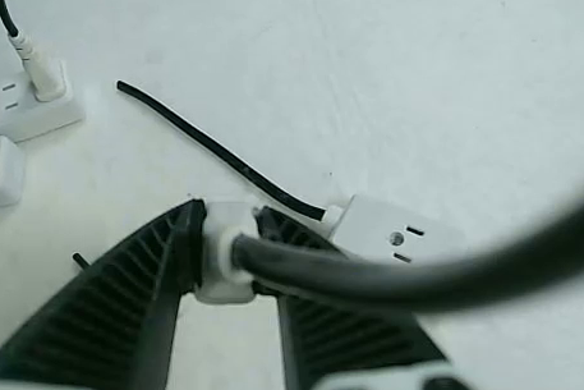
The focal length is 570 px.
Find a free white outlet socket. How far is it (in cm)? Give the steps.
Location: (10, 111)
Edges: (15, 74), (37, 134)
Size in the image = √((37 - 15)² + (134 - 74)²) = 64 px
True size ≈ 3.1 cm
Distance from the camera = focal length · true size / size in the image = 570 · 3.1 / 64 = 27.6 cm
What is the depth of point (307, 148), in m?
0.265
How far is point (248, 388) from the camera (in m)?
0.222
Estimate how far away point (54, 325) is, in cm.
9.0
